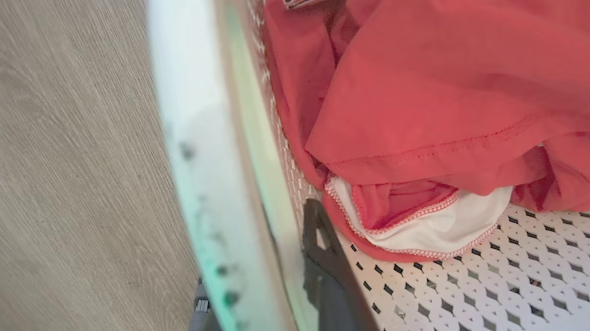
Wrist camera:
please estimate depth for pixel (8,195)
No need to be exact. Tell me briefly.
Somewhere near 369mm.
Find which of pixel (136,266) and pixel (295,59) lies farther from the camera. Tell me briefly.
Pixel (136,266) is deeper.
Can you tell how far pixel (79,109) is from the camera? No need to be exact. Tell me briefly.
Roughly 346mm from the viewpoint.
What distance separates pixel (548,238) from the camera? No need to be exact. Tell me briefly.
Somewhere near 167mm.
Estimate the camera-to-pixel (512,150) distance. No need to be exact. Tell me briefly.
About 132mm.
